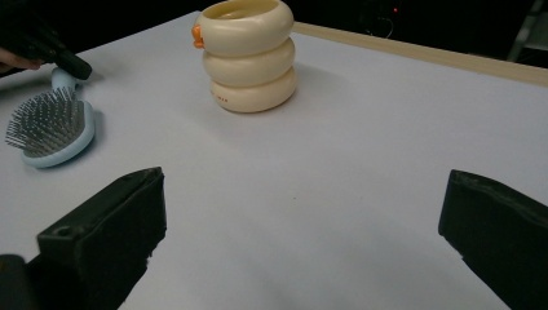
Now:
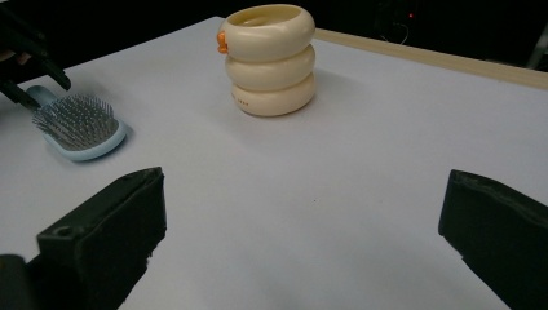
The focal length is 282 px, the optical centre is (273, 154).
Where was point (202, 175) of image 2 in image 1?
[179, 175]
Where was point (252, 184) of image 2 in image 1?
[231, 183]
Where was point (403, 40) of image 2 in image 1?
[388, 34]
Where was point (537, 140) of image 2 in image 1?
[515, 132]
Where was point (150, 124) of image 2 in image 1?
[126, 123]
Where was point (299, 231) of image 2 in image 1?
[278, 232]
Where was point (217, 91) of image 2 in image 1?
[197, 87]
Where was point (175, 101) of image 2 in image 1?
[152, 98]
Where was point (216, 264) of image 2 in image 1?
[192, 268]
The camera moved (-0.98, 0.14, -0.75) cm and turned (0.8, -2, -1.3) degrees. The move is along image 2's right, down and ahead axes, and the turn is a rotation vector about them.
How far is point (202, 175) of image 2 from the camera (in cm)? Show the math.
Same point in image 1: (179, 175)
Lens distortion: small
Without the rotation = (179, 175) rotated by (-0.8, 2, 1.3) degrees = (189, 177)
Shift in x = 189 - 202 = -13 px
Pixels from centre = 189 - 273 = -84 px
Depth = (focal length * move right - pixels from centre * move ahead) / shift = (282 * (-0.98) - (-84) * (-0.75)) / (-13) = (-276.36 - 63) / (-13) = -339.36 / (-13) = 26.1 cm
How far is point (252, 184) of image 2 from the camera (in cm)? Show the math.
Same point in image 1: (231, 183)
Lens distortion: small
Without the rotation = (231, 183) rotated by (-0.8, 2, 1.3) degrees = (240, 186)
Shift in x = 240 - 252 = -12 px
Pixels from centre = 240 - 273 = -33 px
Depth = (focal length * move right - pixels from centre * move ahead) / shift = (282 * (-0.98) - (-33) * (-0.75)) / (-12) = (-276.36 - 24.75) / (-12) = -301.11 / (-12) = 25.1 cm
